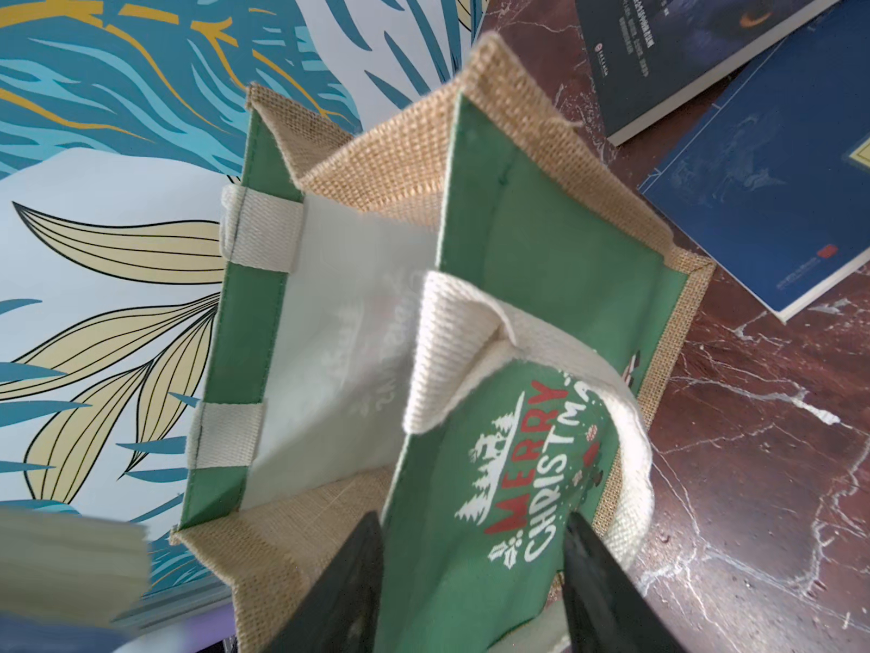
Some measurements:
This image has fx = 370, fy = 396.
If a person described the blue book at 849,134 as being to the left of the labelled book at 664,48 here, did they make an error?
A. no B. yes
B
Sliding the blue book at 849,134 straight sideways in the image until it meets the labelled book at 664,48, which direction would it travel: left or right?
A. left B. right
A
